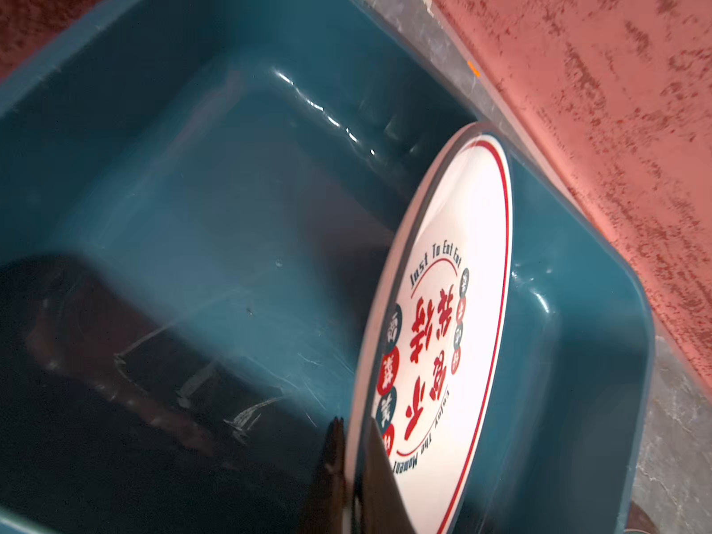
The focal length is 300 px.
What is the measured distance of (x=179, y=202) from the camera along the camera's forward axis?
178 millimetres

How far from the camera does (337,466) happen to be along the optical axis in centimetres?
7.3

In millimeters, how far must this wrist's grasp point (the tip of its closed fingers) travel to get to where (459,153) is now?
101

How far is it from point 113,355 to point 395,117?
212mm

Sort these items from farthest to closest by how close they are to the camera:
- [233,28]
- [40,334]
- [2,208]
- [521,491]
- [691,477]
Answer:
1. [691,477]
2. [521,491]
3. [233,28]
4. [40,334]
5. [2,208]

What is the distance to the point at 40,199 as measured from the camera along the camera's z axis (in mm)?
132

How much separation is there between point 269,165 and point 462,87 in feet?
0.66

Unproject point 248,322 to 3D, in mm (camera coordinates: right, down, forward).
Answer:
(-66, 32, 184)

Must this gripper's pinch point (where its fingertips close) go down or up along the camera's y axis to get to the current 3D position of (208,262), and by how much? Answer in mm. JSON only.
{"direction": "up", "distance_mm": 53}

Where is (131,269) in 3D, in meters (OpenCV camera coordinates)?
(-0.125, 0.001, 0.166)

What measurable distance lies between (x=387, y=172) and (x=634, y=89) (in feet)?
0.72

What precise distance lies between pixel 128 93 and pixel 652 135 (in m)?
0.39

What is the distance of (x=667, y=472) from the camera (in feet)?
1.02

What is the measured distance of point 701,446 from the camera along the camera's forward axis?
13.31 inches

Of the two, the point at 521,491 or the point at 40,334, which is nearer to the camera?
the point at 40,334

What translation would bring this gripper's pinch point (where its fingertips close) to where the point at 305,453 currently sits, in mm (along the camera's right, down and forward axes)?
(-29, 57, 92)

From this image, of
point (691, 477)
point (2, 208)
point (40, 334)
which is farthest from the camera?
point (691, 477)

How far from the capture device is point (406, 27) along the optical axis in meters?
0.27

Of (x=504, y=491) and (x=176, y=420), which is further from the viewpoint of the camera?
(x=504, y=491)

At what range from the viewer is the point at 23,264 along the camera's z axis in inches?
5.52

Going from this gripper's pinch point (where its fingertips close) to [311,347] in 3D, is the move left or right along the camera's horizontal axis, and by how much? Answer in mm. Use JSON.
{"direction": "left", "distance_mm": 27}

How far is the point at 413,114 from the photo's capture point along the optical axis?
0.19 m

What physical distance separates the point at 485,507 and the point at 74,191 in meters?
0.32

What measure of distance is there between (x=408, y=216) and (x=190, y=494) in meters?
0.16

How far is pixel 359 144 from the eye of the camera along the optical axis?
22.0cm

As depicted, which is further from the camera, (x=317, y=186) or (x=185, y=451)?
(x=317, y=186)

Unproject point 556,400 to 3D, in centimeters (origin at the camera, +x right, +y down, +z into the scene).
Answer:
(15.7, 9.7, 23.9)
